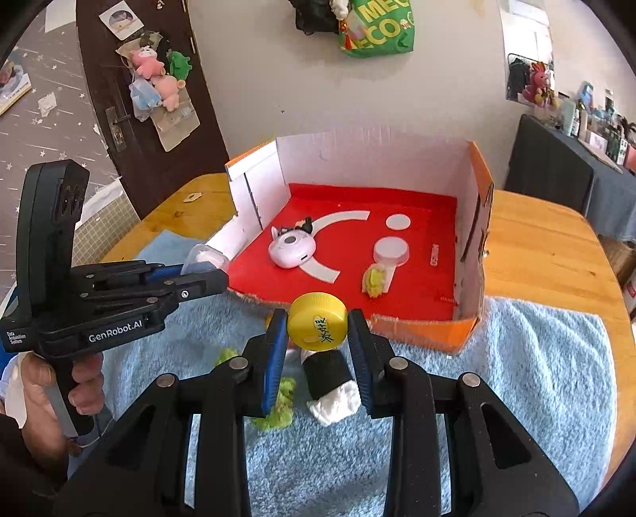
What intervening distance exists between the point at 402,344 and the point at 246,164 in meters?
0.273

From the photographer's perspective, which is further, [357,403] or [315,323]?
[357,403]

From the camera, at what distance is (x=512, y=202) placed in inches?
12.18

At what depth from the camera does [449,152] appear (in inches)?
9.69

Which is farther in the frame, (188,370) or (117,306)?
(188,370)

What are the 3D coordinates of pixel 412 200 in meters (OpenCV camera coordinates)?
(0.131, -0.072, 0.312)

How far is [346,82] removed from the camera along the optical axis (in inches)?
40.11

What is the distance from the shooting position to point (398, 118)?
1.054 metres

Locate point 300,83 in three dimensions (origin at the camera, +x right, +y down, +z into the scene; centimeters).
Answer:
(-8.4, -92.5, 110.3)

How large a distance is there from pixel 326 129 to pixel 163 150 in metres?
0.948

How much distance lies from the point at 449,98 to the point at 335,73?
22.83 inches

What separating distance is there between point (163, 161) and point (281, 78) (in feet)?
2.692

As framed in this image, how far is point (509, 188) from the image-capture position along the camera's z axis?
98.7 cm

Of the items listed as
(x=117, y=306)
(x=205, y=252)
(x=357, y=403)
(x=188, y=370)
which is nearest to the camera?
(x=117, y=306)

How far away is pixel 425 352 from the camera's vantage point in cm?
17.5

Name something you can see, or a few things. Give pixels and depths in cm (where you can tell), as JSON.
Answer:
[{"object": "box", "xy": [469, 222], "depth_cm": 22.3}, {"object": "blue towel", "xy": [516, 377]}, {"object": "yellow cap", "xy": [317, 326], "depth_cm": 11.1}]

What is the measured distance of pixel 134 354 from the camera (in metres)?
0.215

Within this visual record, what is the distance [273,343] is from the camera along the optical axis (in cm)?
9.1
